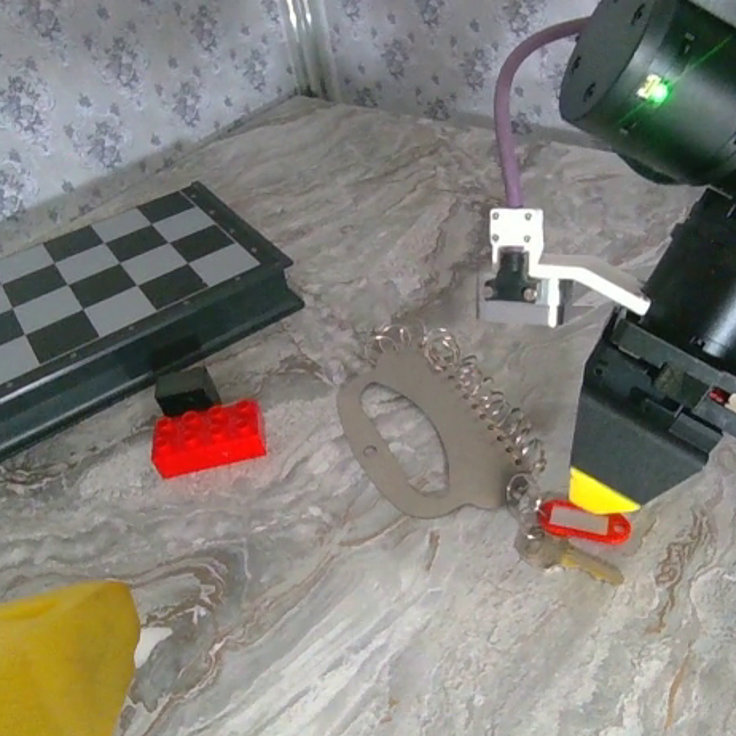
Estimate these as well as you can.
The chessboard at <59, 327> gets reached by a sideways scan starting at the image centre if the scan goes which way, left or right?
A: left B: right
A
After trading the spots of the key at <545, 550> and the red block at <219, 437>, which way would the red block at <219, 437> have moved in the picture, left or right?
A: right B: left
A
If this photo were flipped left-to-right, on which side would the red block at <219, 437> appear, right or left?
A: left B: right
B
